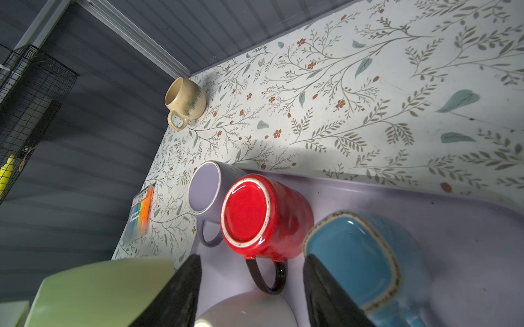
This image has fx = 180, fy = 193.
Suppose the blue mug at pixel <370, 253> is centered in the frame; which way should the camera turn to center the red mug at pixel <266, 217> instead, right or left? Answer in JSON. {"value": "left"}
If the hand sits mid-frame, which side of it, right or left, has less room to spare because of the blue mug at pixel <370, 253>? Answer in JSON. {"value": "right"}
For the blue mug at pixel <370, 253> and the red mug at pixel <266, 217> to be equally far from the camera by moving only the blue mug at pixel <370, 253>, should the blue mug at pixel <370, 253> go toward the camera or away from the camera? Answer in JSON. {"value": "away from the camera"}
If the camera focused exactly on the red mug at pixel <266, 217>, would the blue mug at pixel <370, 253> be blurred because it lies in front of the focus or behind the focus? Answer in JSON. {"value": "in front of the focus"}
